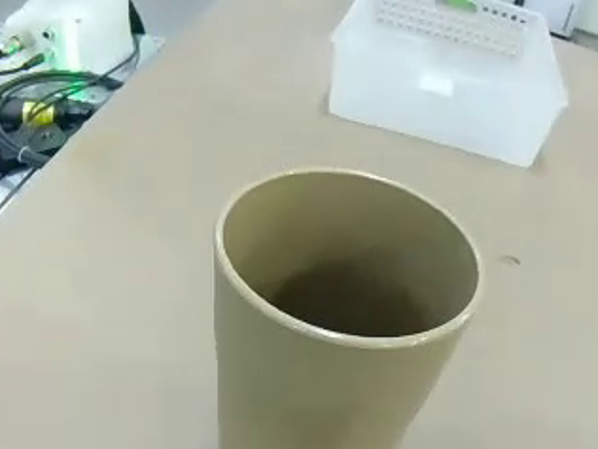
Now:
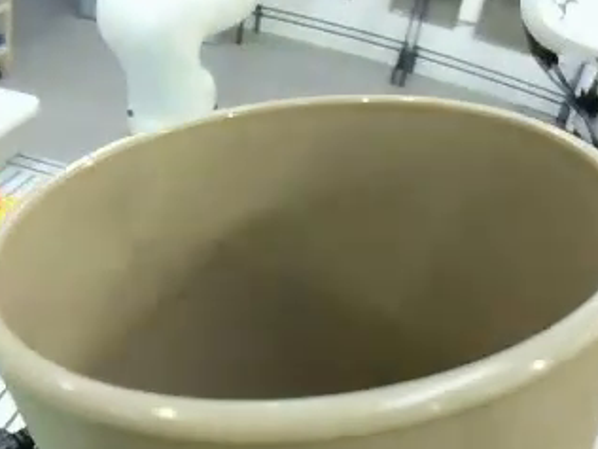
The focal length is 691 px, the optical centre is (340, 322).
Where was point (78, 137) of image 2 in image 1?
hidden
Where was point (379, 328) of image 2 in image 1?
out of view
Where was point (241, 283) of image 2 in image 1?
out of view
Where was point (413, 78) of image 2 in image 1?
out of view
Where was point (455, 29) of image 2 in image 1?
out of view
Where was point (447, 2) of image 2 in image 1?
out of view
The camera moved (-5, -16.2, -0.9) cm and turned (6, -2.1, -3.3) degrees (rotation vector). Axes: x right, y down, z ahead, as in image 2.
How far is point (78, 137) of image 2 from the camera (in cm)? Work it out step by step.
In image 1: hidden, so can't triangulate
Depth: about 259.1 cm
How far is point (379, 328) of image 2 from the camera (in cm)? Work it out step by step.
In image 1: out of view, so can't triangulate
Depth: about 13.1 cm
